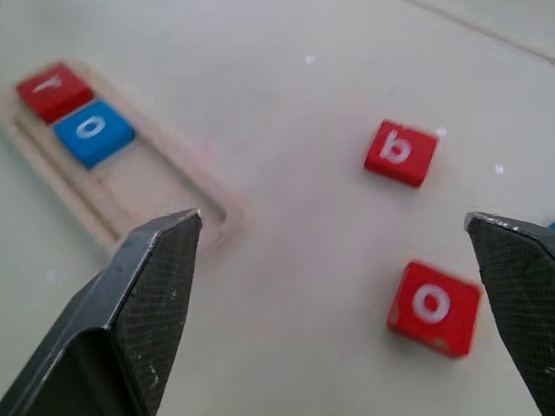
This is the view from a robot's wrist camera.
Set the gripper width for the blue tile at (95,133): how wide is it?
~3.4 cm
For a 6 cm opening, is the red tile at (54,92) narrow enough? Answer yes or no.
Yes
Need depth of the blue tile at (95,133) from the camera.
~20.3 cm
